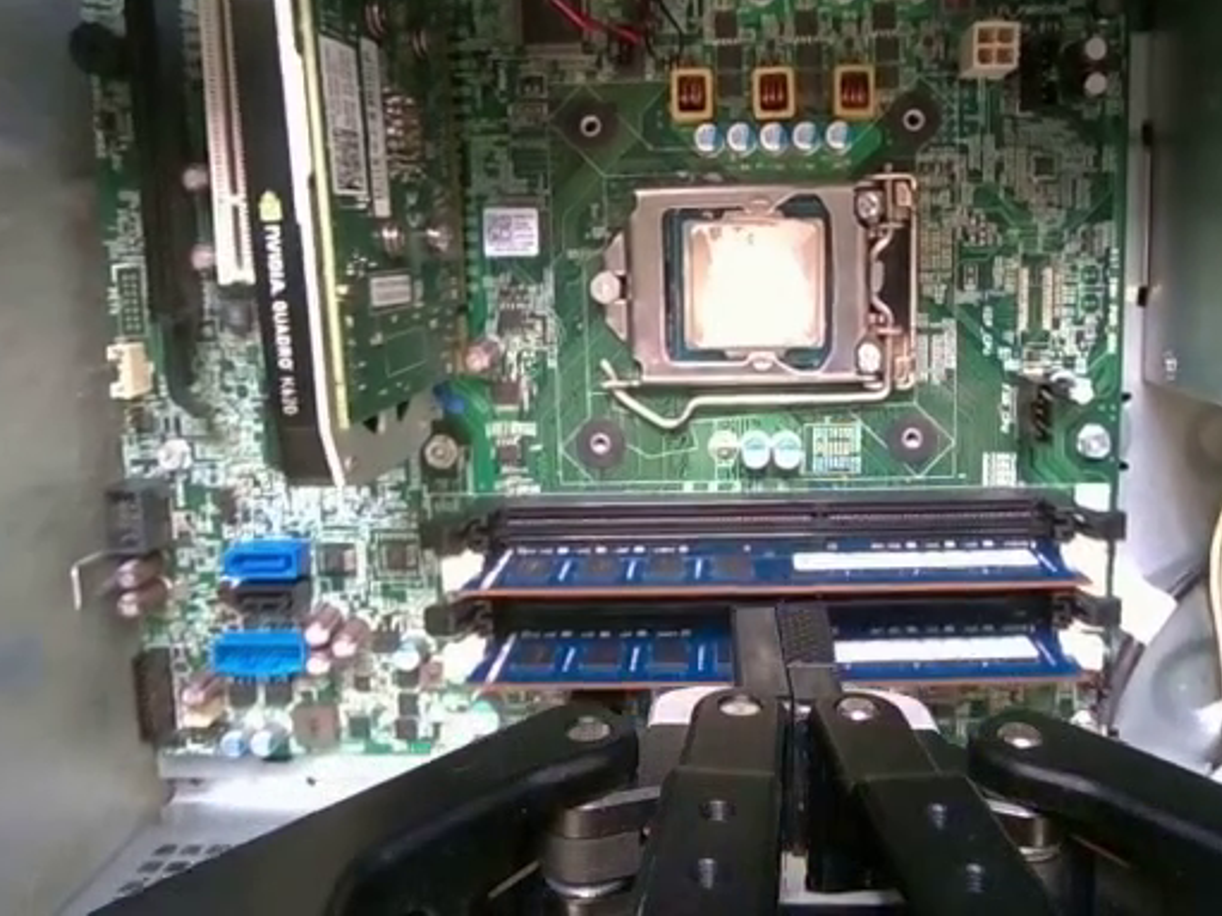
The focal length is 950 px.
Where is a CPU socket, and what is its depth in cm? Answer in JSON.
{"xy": [771, 283], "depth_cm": 21.8}
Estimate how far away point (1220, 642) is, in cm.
23.7
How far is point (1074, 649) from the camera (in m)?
0.211
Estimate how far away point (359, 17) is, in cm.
16.7
